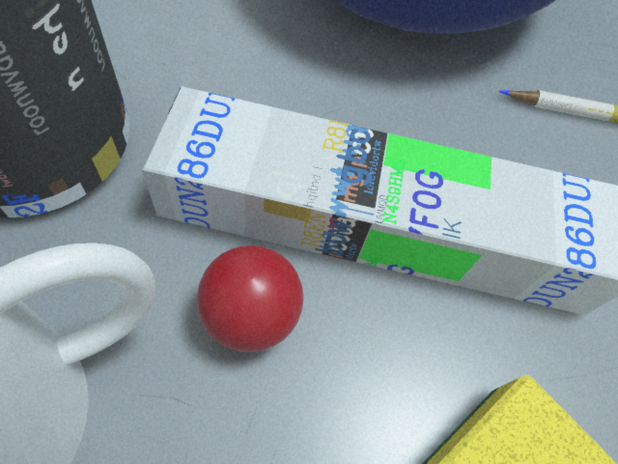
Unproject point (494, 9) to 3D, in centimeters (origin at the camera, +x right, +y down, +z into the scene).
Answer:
(8.8, -10.5, 23.7)

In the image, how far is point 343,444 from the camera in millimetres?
187

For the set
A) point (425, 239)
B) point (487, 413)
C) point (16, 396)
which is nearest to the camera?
point (16, 396)

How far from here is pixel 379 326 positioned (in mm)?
210

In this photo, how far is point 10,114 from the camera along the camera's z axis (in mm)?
166

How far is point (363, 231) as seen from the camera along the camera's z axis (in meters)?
0.198

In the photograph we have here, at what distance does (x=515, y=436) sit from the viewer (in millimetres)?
168

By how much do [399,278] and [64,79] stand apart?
152 millimetres

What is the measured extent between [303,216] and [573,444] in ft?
0.402

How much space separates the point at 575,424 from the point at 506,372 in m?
0.037

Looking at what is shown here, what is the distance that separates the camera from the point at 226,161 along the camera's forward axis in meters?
0.198

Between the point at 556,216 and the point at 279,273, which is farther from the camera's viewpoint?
the point at 556,216

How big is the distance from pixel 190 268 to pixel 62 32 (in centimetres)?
10.0

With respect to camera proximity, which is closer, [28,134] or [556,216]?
[28,134]

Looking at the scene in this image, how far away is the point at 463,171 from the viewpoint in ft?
0.678

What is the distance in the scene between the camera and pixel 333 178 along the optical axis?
0.199 metres

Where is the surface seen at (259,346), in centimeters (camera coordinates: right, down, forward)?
(-1.8, 4.1, 17.8)
